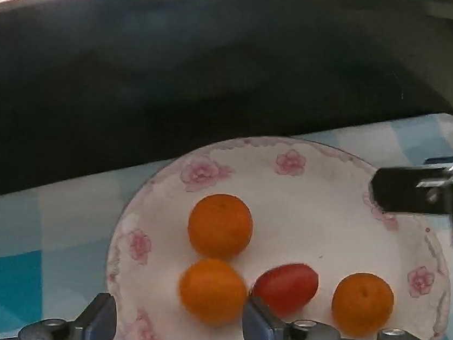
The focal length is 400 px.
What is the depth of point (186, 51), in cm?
21.8
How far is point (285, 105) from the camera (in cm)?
26.6
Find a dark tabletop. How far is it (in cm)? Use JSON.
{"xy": [129, 25], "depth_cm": 19.7}
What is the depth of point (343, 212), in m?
0.237
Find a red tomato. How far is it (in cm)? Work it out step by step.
Location: (286, 290)
Endpoints: (268, 270), (308, 303)
Span in pixels = sqrt((308 - 268)^2 + (303 - 270)^2) = 52 px
Real span: about 2.6 cm
Depth = focal length * real span / span in pixels = 400 * 2.6 / 52 = 20.0 cm
